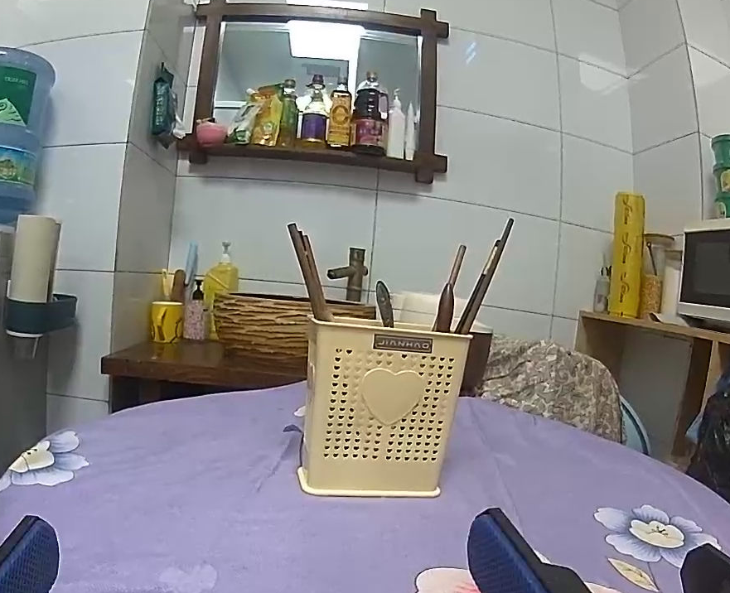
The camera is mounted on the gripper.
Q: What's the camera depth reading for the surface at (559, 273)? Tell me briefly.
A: Somewhere near 1.54 m.
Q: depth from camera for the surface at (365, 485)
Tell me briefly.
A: Looks like 0.44 m.
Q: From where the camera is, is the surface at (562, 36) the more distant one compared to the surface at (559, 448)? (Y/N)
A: Y
